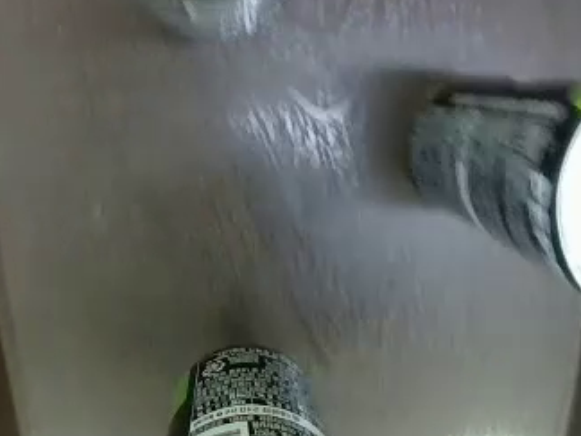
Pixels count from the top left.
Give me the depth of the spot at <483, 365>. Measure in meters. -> 0.267m.
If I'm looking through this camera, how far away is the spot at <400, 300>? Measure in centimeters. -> 25.6cm.
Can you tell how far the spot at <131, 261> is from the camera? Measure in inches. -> 9.4in.
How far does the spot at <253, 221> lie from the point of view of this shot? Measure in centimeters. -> 24.2cm.
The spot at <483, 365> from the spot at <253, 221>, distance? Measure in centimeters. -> 11.7cm.
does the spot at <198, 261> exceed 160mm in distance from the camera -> Yes.
